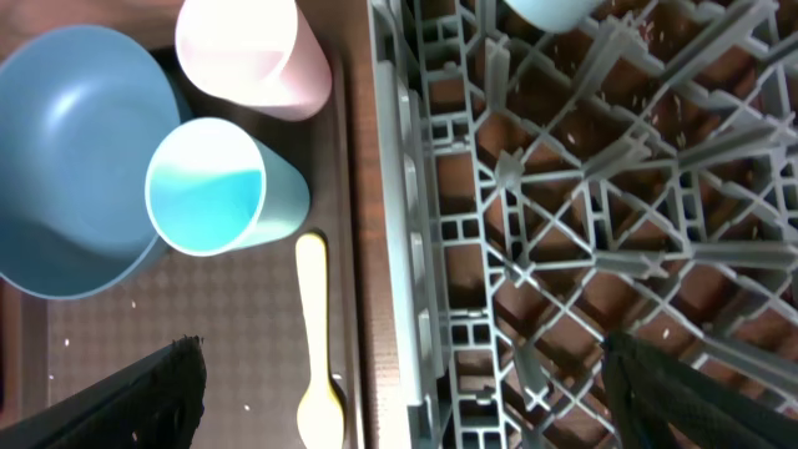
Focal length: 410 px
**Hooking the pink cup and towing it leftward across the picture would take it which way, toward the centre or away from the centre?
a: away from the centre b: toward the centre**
a

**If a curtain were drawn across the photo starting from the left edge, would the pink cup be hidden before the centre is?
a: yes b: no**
a

